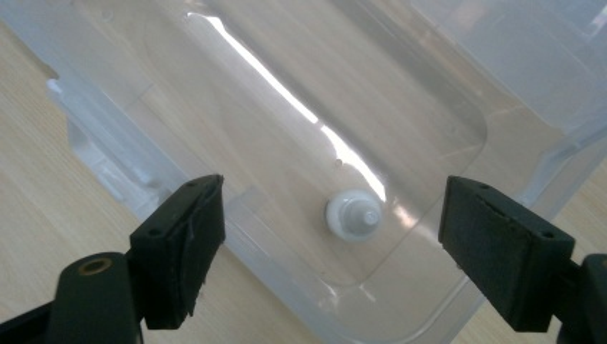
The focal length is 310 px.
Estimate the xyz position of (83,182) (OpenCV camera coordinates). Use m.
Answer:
(-0.158, 0.008, 0.223)

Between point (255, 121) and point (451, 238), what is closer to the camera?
point (451, 238)

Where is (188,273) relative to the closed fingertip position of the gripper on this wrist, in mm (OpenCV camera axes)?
(-36, 17, -39)

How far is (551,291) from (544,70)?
252mm

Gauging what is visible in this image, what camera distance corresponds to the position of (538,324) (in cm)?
6.9

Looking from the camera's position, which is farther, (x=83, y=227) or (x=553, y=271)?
(x=83, y=227)

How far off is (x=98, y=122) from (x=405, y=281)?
213 mm

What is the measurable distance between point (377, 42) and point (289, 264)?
182 millimetres

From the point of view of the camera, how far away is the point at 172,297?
0.068 metres

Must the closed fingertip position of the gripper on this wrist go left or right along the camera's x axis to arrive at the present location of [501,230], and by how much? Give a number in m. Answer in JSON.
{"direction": "right", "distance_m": 0.039}

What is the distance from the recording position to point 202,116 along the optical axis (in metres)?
0.232

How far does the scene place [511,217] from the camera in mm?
72

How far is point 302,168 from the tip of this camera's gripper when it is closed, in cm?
11.9

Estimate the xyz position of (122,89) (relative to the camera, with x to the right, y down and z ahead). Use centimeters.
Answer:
(-13.5, -6.1, 23.2)

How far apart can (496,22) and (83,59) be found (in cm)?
32.4

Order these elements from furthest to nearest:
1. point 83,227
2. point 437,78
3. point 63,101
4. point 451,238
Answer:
1. point 437,78
2. point 83,227
3. point 63,101
4. point 451,238

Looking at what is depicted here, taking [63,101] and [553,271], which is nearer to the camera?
[553,271]

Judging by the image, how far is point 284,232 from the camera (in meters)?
0.226

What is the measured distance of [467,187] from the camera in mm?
88

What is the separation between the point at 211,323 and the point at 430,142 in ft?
0.681

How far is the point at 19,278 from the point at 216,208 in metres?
0.220

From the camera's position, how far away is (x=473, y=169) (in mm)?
237

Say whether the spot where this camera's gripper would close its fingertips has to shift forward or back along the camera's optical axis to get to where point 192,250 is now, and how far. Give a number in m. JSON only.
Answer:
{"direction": "back", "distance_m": 0.037}

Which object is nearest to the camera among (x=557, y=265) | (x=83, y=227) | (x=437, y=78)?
(x=557, y=265)

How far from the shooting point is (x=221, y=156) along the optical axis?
0.230 meters

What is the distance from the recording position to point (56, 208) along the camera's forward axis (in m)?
0.221

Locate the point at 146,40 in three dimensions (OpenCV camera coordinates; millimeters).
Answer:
(-119, -100, 236)
